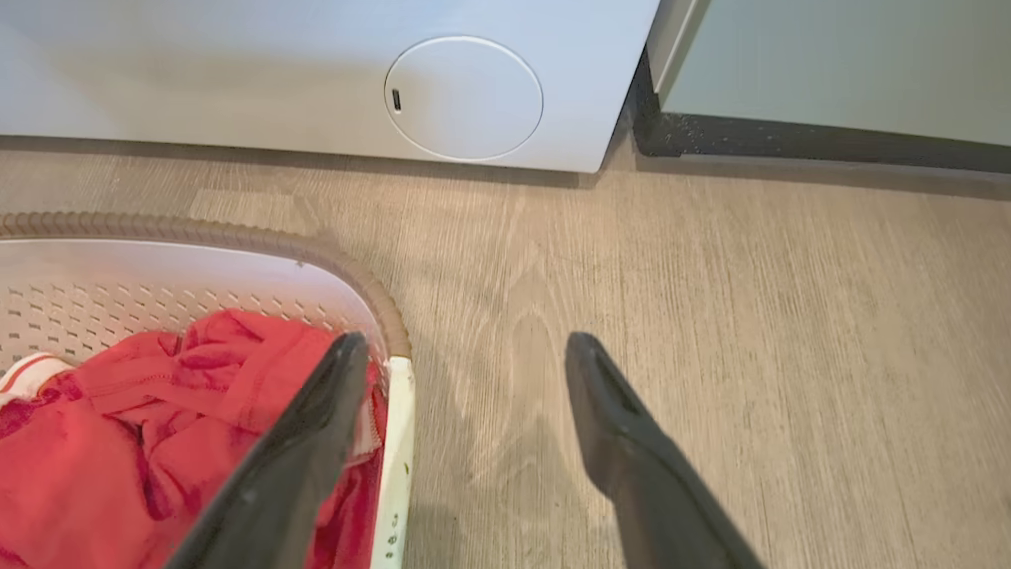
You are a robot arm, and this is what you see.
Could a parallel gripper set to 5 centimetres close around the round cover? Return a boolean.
false
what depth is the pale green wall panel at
27.3 centimetres
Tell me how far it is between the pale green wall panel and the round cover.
26.3 centimetres
